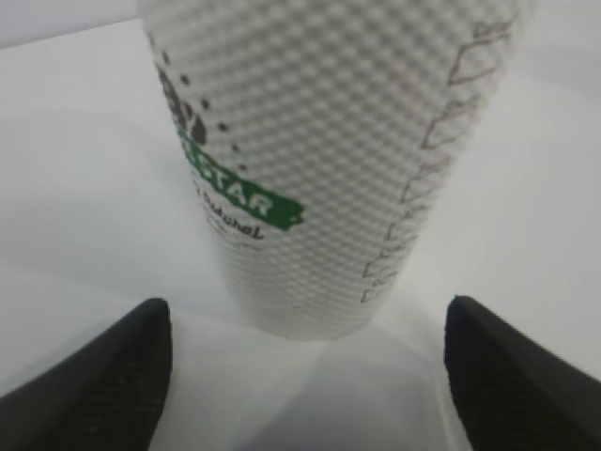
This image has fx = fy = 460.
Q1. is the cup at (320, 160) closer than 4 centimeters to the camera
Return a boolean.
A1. False

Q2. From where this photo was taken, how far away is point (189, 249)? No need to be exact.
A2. 16 centimeters.

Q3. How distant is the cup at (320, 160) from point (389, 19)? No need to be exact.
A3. 3 centimeters.

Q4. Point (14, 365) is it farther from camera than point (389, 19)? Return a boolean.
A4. True

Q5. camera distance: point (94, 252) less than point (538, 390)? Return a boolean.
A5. False

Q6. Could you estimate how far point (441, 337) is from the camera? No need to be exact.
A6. 14 centimeters.

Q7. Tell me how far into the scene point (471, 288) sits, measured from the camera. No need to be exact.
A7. 15 centimeters.

